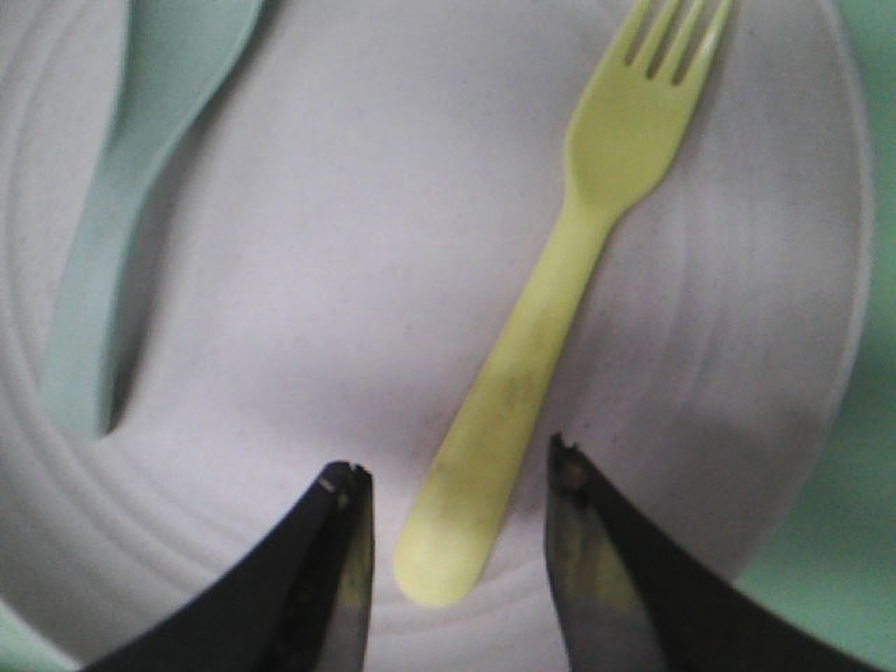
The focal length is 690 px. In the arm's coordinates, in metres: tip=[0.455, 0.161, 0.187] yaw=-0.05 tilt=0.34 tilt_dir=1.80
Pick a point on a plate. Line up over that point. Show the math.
Plate: at (322, 280)
Spot straight below the gripper: (479, 444)
Error right in the picture ≈ -0.041 m
Error up in the picture ≈ 0.041 m
Picture right, in the arm's axes = (cos(yaw), sin(yaw)) = (cos(-0.05), sin(-0.05)) = (0.999, -0.050)
Picture up, in the arm's axes = (-sin(yaw), cos(yaw)) = (0.050, 0.999)
Move = error right * picture right + error up * picture up = -0.041 * (0.999, -0.050) + 0.041 * (0.050, 0.999) = (-0.039, 0.043) m
New position = tip + move = (0.455, 0.161) + (-0.039, 0.043) = (0.416, 0.204) m
Distance to move = sqrt((-0.039)^2 + 0.043^2) = 0.058 m
Lined up before the move (within 0.02 m)? 0.058 >= 0.02, so no
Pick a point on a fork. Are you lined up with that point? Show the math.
Fork: at (560, 301)
Spot straight below the gripper: (479, 444)
Error right in the picture ≈ 0.019 m
Error up in the picture ≈ 0.035 m
Picture right, in the arm's axes = (cos(yaw), sin(yaw)) = (cos(-0.05), sin(-0.05)) = (0.999, -0.050)
Picture up, in the arm's axes = (-sin(yaw), cos(yaw)) = (0.050, 0.999)
Move = error right * picture right + error up * picture up = 0.019 * (0.999, -0.050) + 0.035 * (0.050, 0.999) = (0.021, 0.034) m
New position = tip + move = (0.455, 0.161) + (0.021, 0.034) = (0.476, 0.195) m
Distance to move = sqrt(0.021^2 + 0.034^2) = 0.040 m
Lined up (within 0.02 m)? 0.040 >= 0.02, so no
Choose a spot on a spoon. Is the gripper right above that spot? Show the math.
Spoon: at (140, 168)
Spot straight below the gripper: (479, 444)
Error right in the picture ≈ -0.080 m
Error up in the picture ≈ 0.069 m
Picture right, in the arm's axes = (cos(yaw), sin(yaw)) = (cos(-0.05), sin(-0.05)) = (0.999, -0.050)
Picture up, in the arm's axes = (-sin(yaw), cos(yaw)) = (0.050, 0.999)
Move = error right * picture right + error up * picture up = -0.080 * (0.999, -0.050) + 0.069 * (0.050, 0.999) = (-0.076, 0.073) m
New position = tip + move = (0.455, 0.161) + (-0.076, 0.073) = (0.379, 0.234) m
Distance to move = sqrt((-0.076)^2 + 0.073^2) = 0.105 m
Lined up (within 0.02 m)? 0.105 >= 0.02, so no
